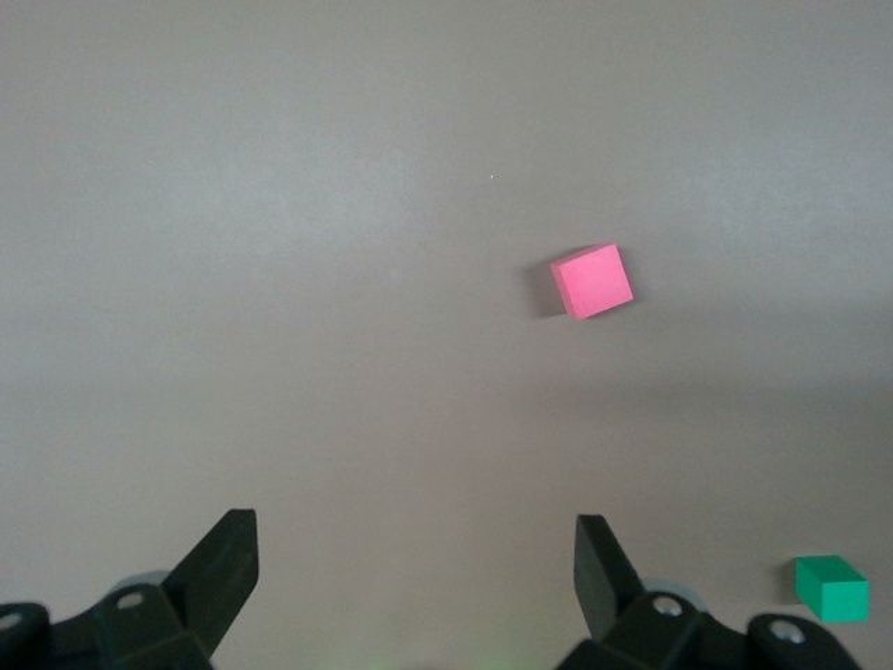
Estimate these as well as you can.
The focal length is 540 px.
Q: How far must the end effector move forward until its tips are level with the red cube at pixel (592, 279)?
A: 38.3 centimetres.
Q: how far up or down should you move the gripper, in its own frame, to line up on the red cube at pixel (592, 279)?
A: Up: 9.0 centimetres.
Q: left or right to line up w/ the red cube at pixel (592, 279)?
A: Right.
